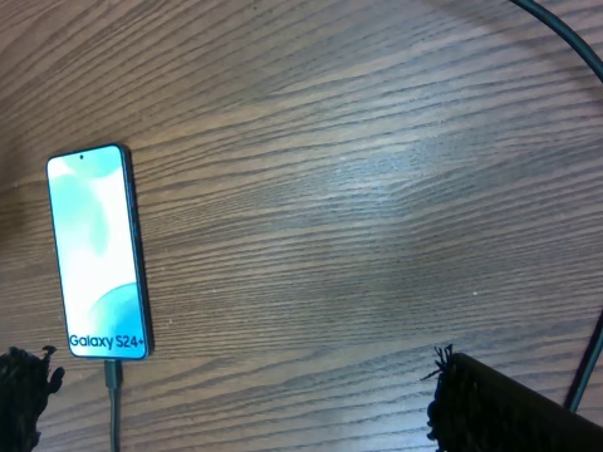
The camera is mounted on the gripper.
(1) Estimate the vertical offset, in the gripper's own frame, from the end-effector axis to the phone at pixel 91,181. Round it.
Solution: Down 1 in
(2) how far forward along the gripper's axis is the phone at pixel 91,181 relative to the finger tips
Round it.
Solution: 8 in
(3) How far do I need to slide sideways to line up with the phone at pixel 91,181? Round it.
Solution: Left 5 in
